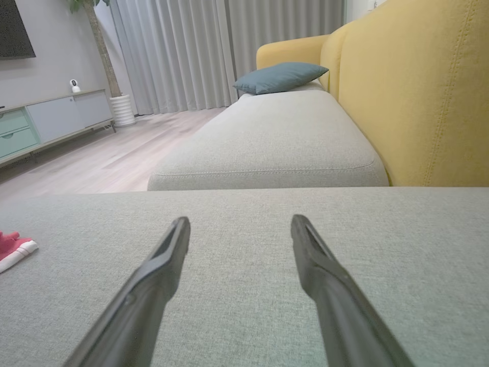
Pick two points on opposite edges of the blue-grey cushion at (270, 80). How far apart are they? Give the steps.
Actual span: about 52.0 cm
Edges: (239, 89), (321, 66)
Span in the image = sqrt((321 - 239)^2 + (89 - 66)^2) = 85 px
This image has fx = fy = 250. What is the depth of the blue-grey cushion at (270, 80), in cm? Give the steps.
Depth = focal length * actual span / span in the image = 250 * 52.0 / 85 = 152.9 cm
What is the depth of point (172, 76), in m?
3.590
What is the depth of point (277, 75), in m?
1.496
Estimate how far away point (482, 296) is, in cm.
16.3
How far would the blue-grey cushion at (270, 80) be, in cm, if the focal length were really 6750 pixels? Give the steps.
Depth = focal length * actual span / span in the image = 6750 * 52.0 / 85 = 4129.4 cm
